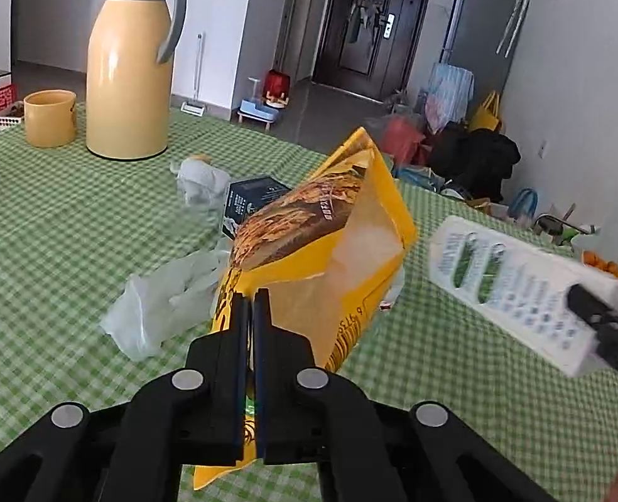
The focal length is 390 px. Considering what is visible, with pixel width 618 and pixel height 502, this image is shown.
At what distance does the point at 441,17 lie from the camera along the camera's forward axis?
387.8cm

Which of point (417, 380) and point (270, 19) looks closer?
point (417, 380)

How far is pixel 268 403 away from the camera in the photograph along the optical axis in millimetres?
80

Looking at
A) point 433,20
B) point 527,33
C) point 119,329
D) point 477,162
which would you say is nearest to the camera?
point 119,329

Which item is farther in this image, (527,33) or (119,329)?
(527,33)

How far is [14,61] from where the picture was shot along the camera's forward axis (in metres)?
2.978

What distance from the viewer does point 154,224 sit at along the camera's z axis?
43.2 centimetres

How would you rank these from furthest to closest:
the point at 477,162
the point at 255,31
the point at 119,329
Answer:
1. the point at 255,31
2. the point at 477,162
3. the point at 119,329

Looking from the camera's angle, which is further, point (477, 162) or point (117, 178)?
point (477, 162)

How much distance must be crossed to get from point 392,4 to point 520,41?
2206 millimetres

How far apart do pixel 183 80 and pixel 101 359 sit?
3009mm

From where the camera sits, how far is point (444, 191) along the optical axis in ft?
5.967

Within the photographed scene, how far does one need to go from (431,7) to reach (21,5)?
4.721 metres

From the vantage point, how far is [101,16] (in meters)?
0.409

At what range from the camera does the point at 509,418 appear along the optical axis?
1.089 feet

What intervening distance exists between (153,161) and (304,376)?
551 mm

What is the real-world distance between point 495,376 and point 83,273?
17.56 inches

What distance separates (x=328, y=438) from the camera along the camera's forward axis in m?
0.068

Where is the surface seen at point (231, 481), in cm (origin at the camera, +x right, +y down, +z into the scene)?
(-4.7, 16.3, 23.2)

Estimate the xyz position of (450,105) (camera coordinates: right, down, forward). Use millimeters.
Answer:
(1019, -974, 2437)

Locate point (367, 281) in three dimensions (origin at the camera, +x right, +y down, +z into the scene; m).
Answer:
(0.025, 0.013, 0.162)

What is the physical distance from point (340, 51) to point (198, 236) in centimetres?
473.5

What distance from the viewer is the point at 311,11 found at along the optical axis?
3.778 meters
